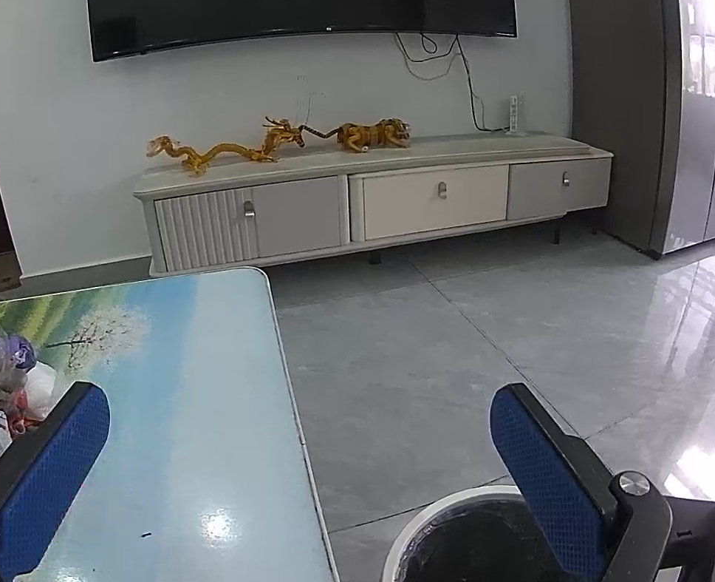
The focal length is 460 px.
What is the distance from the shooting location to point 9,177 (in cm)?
125.8

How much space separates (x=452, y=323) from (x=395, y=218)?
0.411 m

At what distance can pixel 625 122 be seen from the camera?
1.574m

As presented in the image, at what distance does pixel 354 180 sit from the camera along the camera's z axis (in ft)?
4.529

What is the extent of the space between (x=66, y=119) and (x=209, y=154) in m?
0.549

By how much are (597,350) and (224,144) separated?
4.265 ft

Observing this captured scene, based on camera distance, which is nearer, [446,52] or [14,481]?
[14,481]

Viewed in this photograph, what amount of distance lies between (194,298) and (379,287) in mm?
1039

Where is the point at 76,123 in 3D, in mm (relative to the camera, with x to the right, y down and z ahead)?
(-950, -565, 1261)

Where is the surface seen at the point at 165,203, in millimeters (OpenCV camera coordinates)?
(-549, -247, 1205)

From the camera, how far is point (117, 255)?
1523 millimetres

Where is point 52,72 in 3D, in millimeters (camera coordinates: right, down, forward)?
(-1016, -733, 1153)

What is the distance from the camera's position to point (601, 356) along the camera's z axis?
1.119 metres

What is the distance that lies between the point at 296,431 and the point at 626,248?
74.17 inches

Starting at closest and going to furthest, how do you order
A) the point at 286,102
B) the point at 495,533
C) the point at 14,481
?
the point at 14,481, the point at 495,533, the point at 286,102

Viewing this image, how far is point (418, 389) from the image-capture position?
105.4 cm

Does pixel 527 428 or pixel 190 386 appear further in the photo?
pixel 190 386

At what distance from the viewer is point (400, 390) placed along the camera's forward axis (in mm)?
1052

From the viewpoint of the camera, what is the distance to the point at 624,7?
4.431 ft

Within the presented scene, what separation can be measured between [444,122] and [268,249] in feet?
2.891

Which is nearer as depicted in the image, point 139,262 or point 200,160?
point 200,160

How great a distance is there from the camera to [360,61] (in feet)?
4.867

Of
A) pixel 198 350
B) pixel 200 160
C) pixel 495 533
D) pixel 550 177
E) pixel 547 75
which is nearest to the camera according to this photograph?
pixel 198 350
